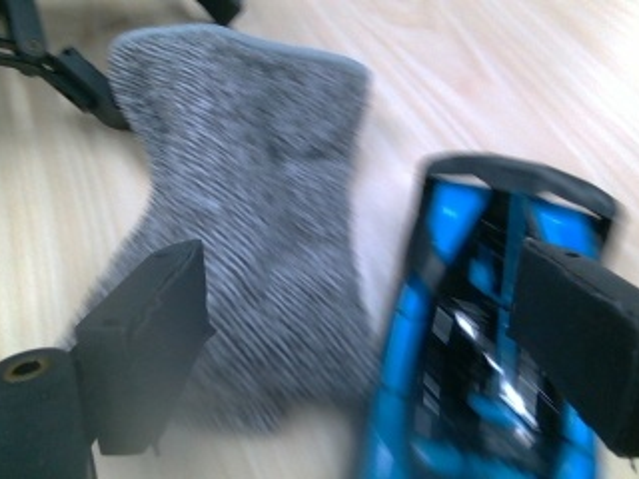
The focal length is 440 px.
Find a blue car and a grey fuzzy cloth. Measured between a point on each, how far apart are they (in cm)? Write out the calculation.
Blue car: at (472, 418), depth ≈ 11.7 cm
Grey fuzzy cloth: at (242, 104), depth ≈ 17.1 cm
Offset across the image ≈ 12.4 cm
Depth offset = 17.1 − 11.7 = 5.4 cm
Total distance = √(offset across the image² + depth offset²) = √(12.4² + 5.4²) = 13.5 cm
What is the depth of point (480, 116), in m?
0.210
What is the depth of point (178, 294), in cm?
7.8
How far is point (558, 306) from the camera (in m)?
0.079
